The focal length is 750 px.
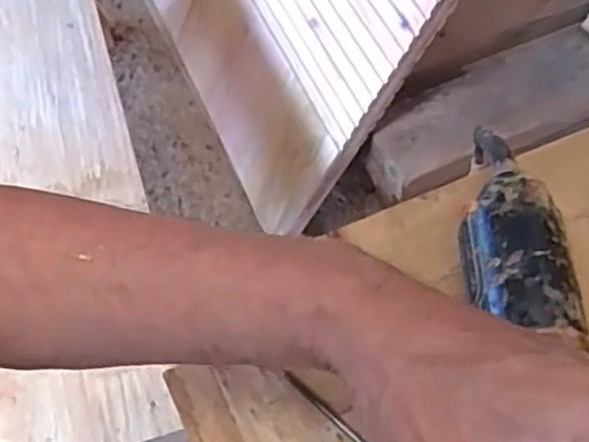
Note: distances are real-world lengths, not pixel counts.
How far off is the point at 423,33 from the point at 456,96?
0.230 m

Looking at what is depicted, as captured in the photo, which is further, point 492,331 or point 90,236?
point 90,236

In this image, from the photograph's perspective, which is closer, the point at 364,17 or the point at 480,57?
the point at 364,17

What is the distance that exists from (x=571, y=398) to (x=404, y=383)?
5.7 centimetres

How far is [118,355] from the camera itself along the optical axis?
327 millimetres

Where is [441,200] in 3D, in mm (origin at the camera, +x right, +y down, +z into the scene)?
(88, -12, 447)

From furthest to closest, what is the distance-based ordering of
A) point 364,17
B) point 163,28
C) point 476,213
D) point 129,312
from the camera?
point 163,28 > point 364,17 > point 476,213 > point 129,312

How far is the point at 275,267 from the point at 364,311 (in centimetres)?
3.9

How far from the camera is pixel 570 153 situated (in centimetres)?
46.1

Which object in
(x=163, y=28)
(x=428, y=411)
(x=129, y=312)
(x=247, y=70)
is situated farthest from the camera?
(x=163, y=28)

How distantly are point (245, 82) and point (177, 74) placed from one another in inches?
9.80

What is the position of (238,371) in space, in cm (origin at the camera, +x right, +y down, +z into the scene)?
(-3.0, 8.1, 40.2)

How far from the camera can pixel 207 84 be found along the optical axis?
169.5 cm

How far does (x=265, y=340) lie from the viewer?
294 mm

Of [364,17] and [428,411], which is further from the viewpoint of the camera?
[364,17]

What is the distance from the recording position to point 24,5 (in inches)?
53.60

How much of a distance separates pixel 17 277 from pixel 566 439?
0.223 meters

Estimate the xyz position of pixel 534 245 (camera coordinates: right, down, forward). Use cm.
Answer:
(11.8, 1.2, 36.6)

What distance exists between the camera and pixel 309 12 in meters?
1.345

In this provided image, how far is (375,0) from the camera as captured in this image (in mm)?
1204

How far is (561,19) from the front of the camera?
1393 mm

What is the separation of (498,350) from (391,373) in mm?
39

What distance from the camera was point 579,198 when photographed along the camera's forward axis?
447mm
